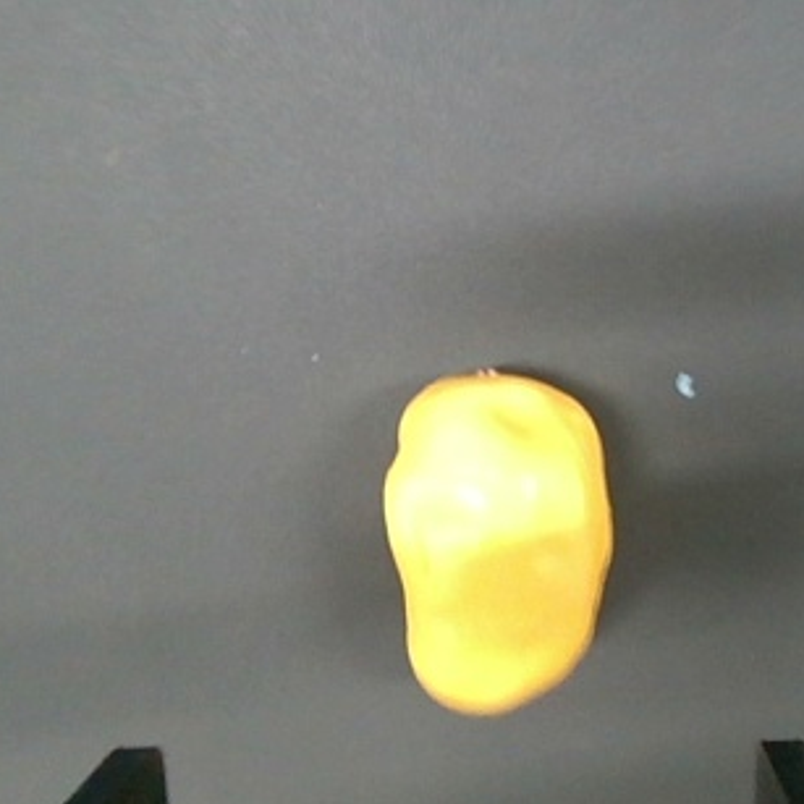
Looking at the potato, how wide is it?
1. 5.8 centimeters
2. 3.1 centimeters
=> 1. 5.8 centimeters
the depth at the potato?
1. 25.0 centimeters
2. 42.9 centimeters
=> 1. 25.0 centimeters
Measure longest side of the potato.
1. 8.7 centimeters
2. 4.5 centimeters
3. 2.4 centimeters
=> 1. 8.7 centimeters
